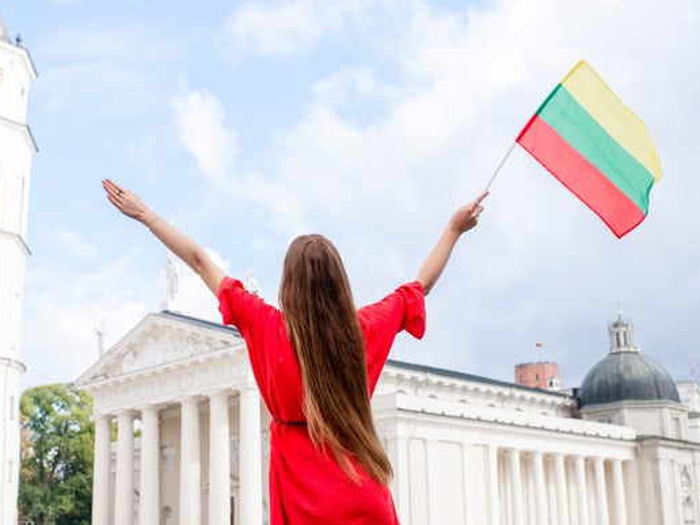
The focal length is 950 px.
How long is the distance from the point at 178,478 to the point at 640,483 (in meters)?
33.2

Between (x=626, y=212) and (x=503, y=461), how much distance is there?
178 ft

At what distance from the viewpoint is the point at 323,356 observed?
10.5 feet

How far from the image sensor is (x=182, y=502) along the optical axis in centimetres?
4951

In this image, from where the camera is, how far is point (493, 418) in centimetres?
5643

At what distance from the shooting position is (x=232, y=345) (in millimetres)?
48697

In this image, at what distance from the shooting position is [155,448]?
53.7 m

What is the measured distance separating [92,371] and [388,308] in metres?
56.9

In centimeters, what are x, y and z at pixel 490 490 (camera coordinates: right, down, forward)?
(792, 1288, 5363)

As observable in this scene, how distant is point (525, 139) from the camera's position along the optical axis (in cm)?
661

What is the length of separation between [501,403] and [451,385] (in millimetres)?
6605

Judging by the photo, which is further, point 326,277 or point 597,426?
point 597,426

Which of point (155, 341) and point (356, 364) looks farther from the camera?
point (155, 341)

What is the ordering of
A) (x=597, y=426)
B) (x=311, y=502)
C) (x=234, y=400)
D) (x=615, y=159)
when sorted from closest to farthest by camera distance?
(x=311, y=502), (x=615, y=159), (x=234, y=400), (x=597, y=426)

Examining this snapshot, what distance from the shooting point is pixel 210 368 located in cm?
5013

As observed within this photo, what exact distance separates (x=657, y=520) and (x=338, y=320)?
69.1 meters

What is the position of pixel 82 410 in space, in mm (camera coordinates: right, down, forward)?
(-20035, 11059, 69848)

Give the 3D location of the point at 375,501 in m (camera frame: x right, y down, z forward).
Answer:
(0.08, 0.81, 3.19)

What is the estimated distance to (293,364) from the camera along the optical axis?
3.29 meters

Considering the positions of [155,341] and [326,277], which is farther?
[155,341]

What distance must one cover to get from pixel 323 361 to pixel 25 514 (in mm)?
69290

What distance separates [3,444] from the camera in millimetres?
37411

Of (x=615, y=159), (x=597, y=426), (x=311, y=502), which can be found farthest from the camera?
(x=597, y=426)
